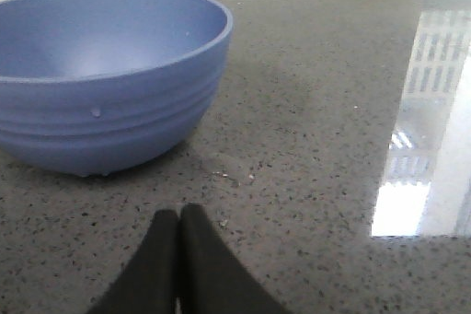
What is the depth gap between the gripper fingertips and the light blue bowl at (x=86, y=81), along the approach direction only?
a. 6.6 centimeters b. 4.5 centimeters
a. 6.6 centimeters
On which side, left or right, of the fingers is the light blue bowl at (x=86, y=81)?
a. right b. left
b. left
